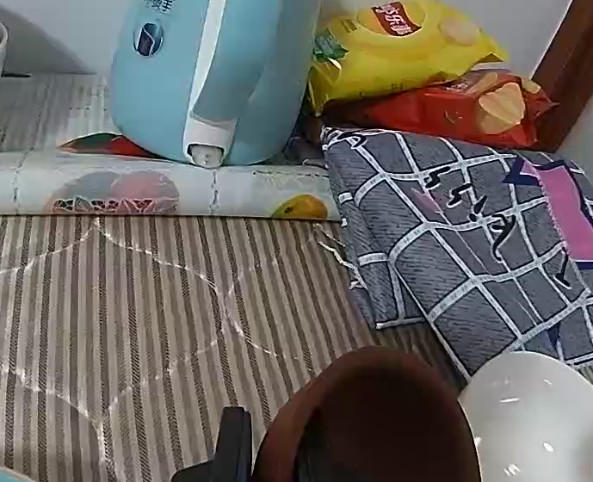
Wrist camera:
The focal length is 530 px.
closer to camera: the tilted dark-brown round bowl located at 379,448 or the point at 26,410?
tilted dark-brown round bowl located at 379,448
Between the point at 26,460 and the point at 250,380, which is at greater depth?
point at 250,380
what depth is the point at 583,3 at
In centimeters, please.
51.6
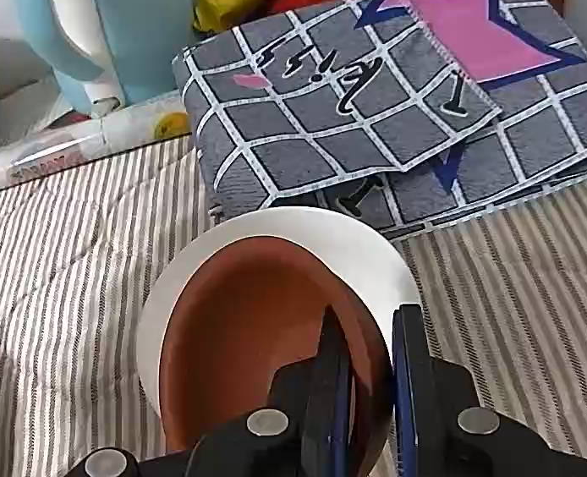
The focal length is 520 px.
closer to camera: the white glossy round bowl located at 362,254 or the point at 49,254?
white glossy round bowl located at 362,254
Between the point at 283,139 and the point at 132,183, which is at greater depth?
point at 132,183
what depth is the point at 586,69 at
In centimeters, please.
27.6
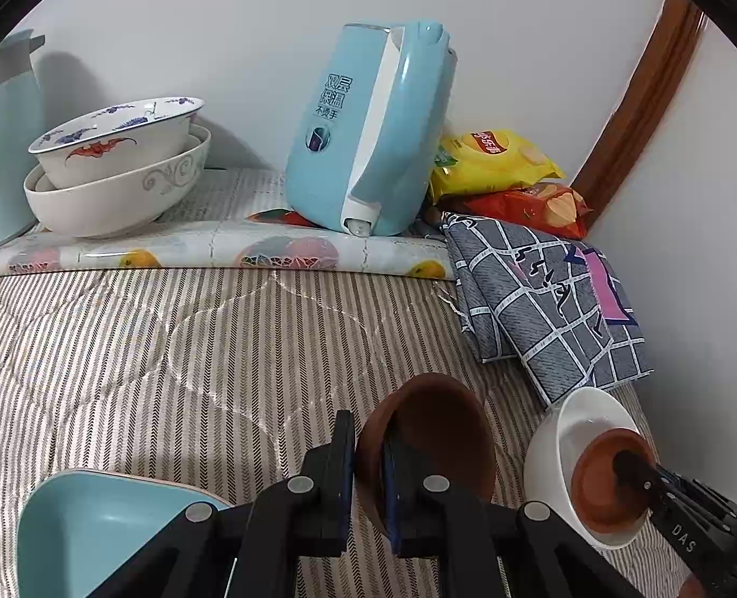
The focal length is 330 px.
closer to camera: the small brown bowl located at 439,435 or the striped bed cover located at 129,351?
small brown bowl
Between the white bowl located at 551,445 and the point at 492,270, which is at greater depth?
point at 492,270
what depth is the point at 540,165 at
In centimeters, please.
33.5
